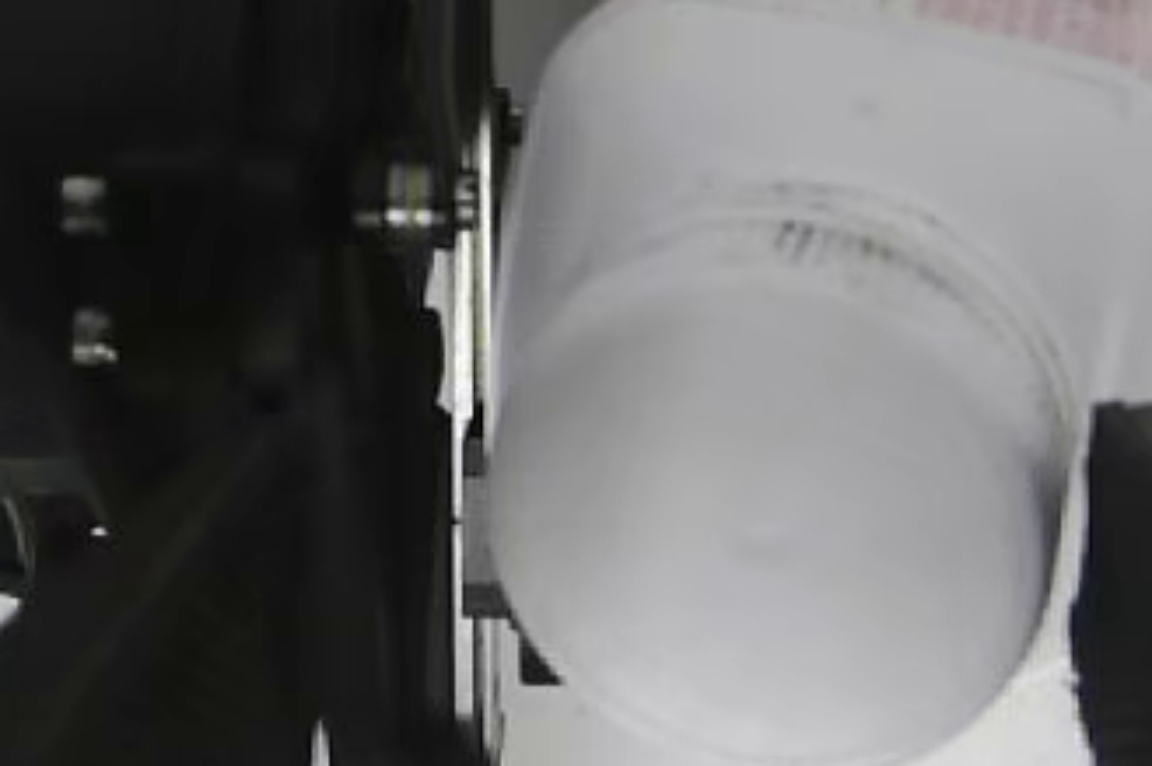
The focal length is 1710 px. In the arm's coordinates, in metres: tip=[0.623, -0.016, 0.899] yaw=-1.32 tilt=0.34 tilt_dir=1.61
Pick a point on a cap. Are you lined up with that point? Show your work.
Cap: at (765, 526)
Where the gripper would land: (702, 540)
Offset right in the picture ≈ 0.007 m
Offset up in the picture ≈ 0.006 m
Picture right, in the arm's axes = (cos(yaw), sin(yaw)) = (cos(-1.32), sin(-1.32)) = (0.248, -0.969)
Picture up, in the arm's axes = (-sin(yaw), cos(yaw)) = (0.969, 0.248)
Move = offset right × picture right + offset up × picture up = 0.007 × (0.248, -0.969) + 0.006 × (0.969, 0.248) = (0.008, -0.005) m
Goal = tip + move = (0.623, -0.016) + (0.008, -0.005) = (0.631, -0.021) m
Distance to move = √(0.008² + (-0.005)²) = 0.009 m
Lined up (within 0.02 m)? 0.009 < 0.02, so yes
